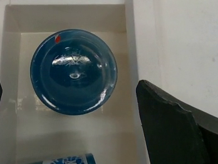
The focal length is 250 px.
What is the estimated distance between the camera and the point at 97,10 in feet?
0.667

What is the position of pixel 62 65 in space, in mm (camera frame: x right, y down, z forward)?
(-34, -12, 176)

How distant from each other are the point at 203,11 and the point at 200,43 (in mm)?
26

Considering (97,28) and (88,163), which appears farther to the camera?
(97,28)

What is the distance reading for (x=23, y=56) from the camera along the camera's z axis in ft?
0.793

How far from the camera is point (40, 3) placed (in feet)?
0.605

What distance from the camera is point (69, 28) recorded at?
241mm

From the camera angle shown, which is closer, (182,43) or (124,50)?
(182,43)

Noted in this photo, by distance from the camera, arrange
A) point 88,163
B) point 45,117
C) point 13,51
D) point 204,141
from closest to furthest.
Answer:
point 204,141
point 88,163
point 13,51
point 45,117

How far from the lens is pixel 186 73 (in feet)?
0.609

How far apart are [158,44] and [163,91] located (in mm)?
60

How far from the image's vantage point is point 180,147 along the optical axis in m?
0.096

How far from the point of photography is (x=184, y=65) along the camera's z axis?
0.611 feet

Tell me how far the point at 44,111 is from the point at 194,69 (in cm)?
14.1

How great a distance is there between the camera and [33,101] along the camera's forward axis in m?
0.240

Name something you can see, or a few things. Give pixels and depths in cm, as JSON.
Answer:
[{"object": "upright blue jar", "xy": [73, 69], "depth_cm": 17.7}]

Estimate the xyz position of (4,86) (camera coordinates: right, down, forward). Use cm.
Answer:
(-8.2, 0.4, 18.6)

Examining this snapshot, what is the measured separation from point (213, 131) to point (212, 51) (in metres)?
0.127
